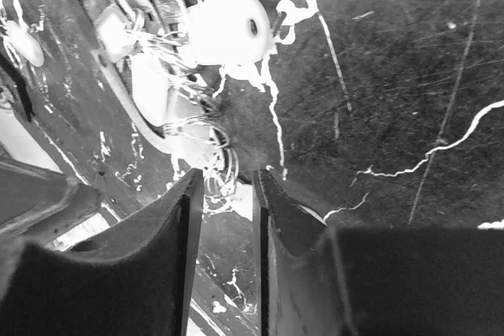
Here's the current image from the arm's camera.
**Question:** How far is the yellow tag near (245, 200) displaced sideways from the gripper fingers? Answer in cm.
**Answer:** 0.8 cm to the right

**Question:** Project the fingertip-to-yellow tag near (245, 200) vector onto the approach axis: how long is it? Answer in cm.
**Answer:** 0.9 cm

